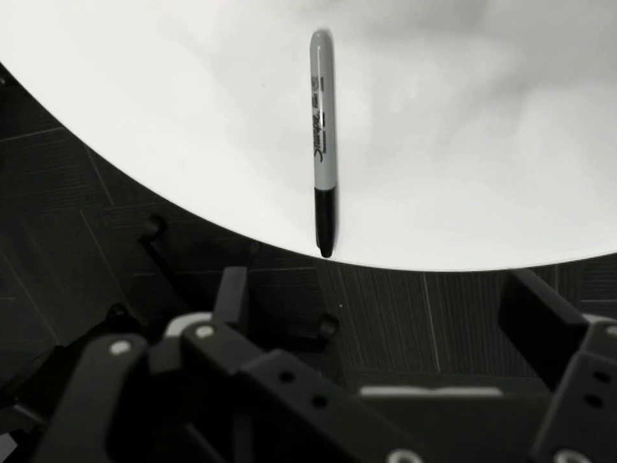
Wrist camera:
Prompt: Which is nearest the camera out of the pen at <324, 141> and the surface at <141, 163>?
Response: The pen at <324, 141>.

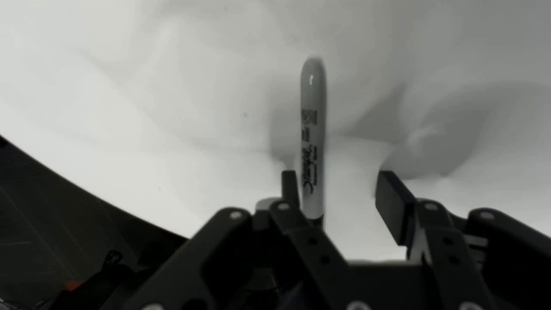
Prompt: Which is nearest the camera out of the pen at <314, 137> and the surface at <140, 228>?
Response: The pen at <314, 137>.

